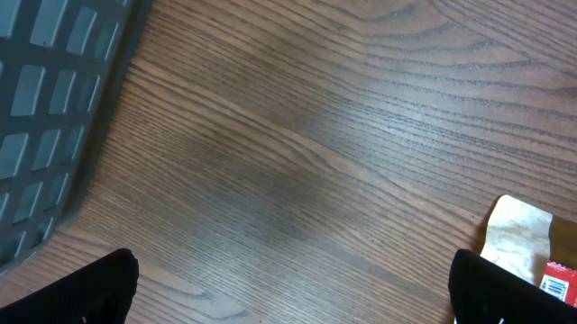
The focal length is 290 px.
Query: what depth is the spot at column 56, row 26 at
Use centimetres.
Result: Approximately 14.2 centimetres.
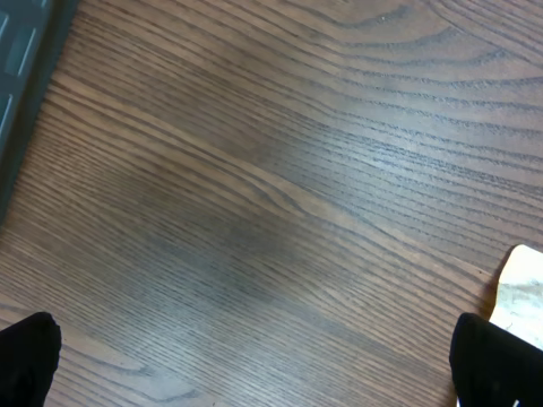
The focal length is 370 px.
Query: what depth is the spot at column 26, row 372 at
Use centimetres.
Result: Approximately 7.8 centimetres.
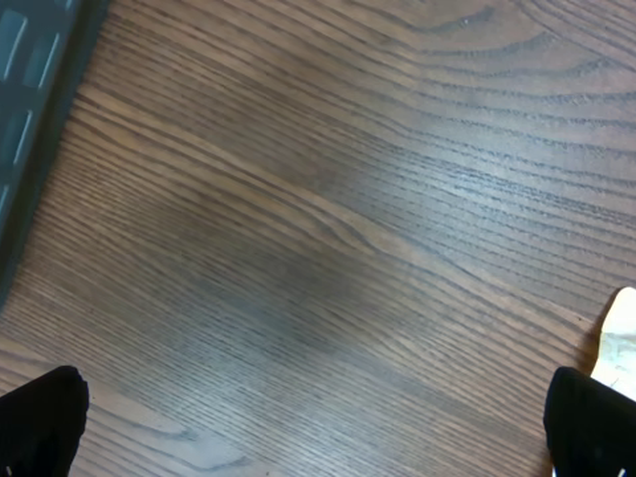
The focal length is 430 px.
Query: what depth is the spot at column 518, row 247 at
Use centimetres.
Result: Approximately 23.1 centimetres.
